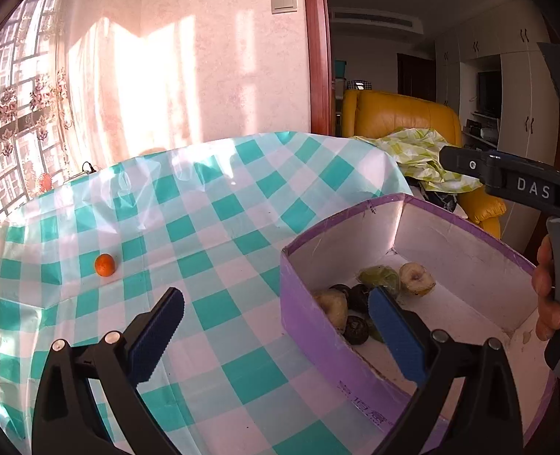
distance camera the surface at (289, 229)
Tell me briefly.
Approximately 44.6cm.

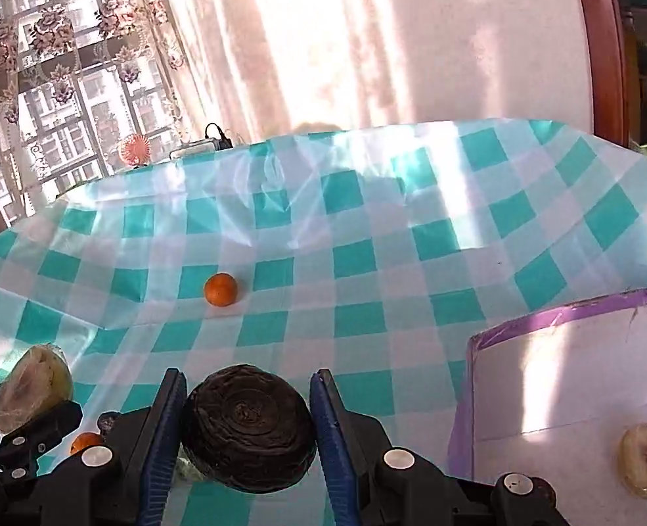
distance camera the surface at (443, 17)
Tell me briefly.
Approximately 72.3cm.

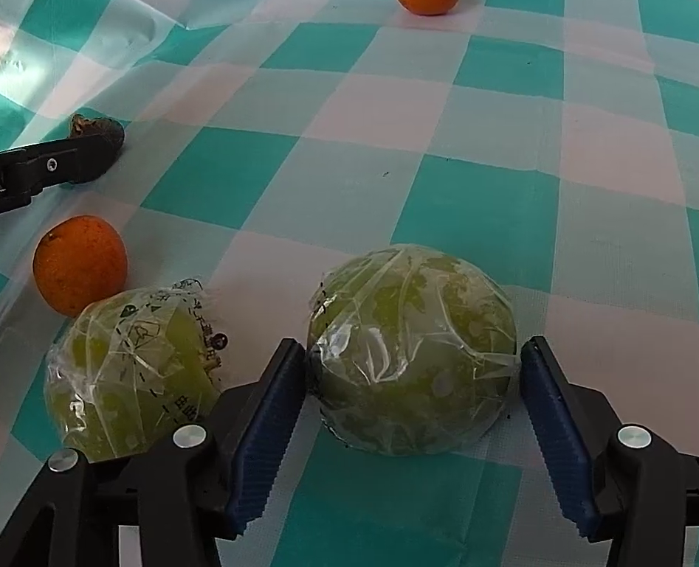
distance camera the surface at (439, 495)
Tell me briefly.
Approximately 10.7cm.

